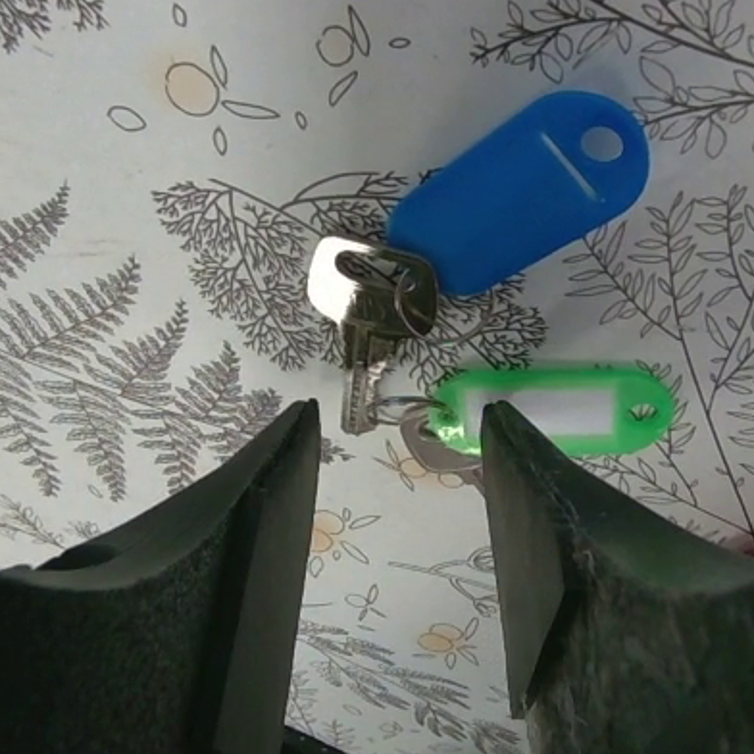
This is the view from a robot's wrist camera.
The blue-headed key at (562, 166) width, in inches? ~0.8 inches
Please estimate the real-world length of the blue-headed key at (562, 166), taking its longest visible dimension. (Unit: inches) ~1.6 inches
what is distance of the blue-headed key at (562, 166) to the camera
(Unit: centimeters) ~11.4 centimeters
